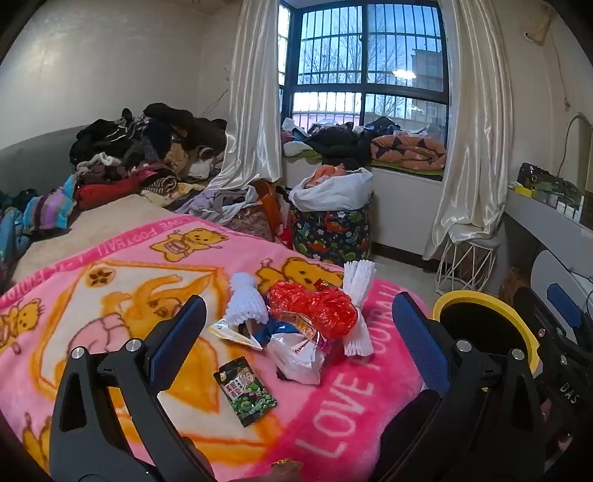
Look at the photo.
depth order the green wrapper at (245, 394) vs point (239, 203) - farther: point (239, 203)
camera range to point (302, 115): 244 cm
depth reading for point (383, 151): 143 cm
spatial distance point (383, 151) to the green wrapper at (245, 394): 158 cm
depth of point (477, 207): 103 cm
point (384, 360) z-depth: 29 cm
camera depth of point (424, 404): 20 cm
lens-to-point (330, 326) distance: 26 cm
